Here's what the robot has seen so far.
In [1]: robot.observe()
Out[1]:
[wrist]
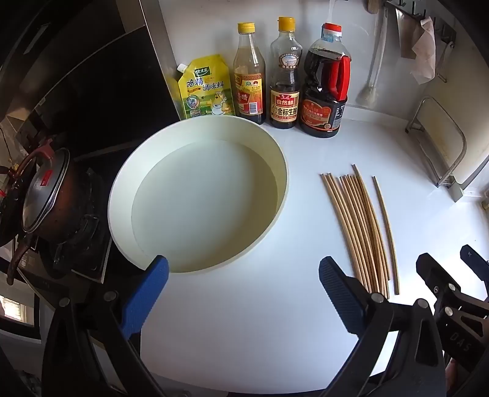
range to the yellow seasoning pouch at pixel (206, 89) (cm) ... 37.8
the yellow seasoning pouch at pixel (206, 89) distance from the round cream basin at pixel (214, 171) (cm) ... 22.4
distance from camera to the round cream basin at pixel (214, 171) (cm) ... 32.7
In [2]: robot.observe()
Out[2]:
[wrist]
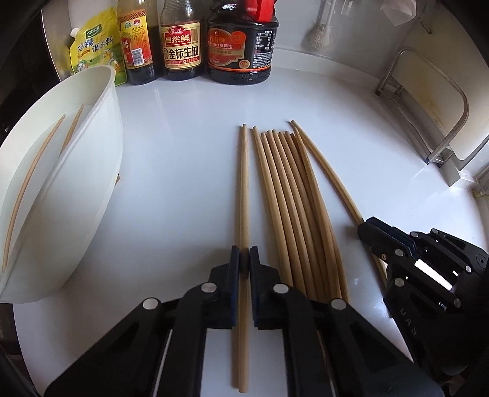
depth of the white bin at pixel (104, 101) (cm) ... 8.6
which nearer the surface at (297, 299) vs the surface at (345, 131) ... surface at (297, 299)
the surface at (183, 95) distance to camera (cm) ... 21.4
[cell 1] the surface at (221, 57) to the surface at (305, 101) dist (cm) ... 21.4
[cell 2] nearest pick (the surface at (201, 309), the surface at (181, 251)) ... surface at (201, 309)
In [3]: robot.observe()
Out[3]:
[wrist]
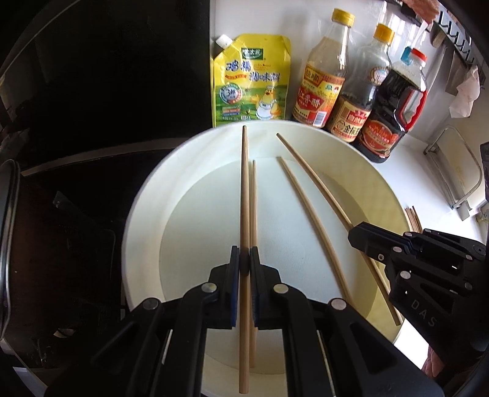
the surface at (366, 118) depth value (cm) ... 25.2
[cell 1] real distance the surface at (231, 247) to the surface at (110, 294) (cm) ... 20.2
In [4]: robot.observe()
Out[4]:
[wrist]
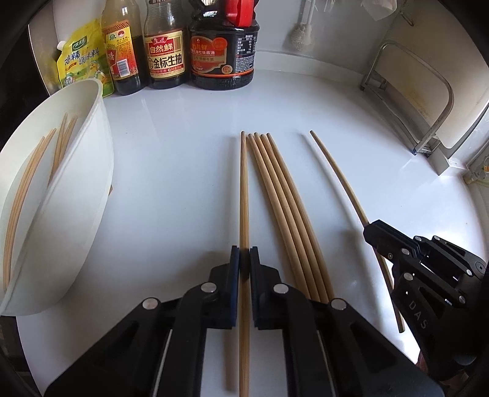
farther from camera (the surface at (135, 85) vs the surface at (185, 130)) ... surface at (135, 85)
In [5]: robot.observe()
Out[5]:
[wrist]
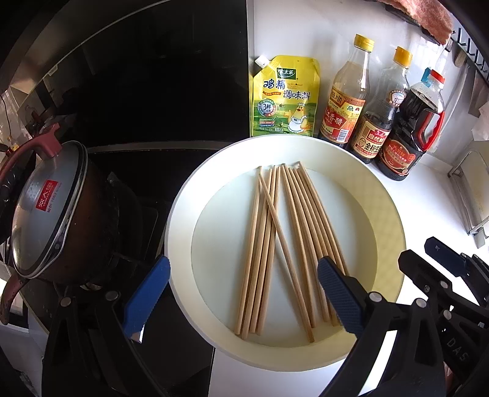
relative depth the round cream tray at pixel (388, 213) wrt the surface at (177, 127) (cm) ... -12.3
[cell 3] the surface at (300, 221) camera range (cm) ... 20.8
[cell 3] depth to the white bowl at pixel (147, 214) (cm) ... 15.5
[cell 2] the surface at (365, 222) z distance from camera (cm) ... 13.4
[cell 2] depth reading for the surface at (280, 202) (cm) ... 14.6
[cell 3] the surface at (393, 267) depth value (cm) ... 8.4
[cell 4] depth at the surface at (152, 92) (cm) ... 23.6
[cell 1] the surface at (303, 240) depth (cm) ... 27.6
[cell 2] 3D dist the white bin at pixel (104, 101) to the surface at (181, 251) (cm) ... 12.2
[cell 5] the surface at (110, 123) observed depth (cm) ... 31.8
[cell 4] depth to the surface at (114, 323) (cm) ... 9.7
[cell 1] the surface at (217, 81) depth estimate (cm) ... 36.2
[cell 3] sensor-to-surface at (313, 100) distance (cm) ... 24.3
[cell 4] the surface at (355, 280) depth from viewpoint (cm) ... 13.1
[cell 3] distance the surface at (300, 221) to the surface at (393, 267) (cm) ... 12.8
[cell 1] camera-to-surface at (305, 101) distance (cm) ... 33.7
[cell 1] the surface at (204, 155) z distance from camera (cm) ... 34.9
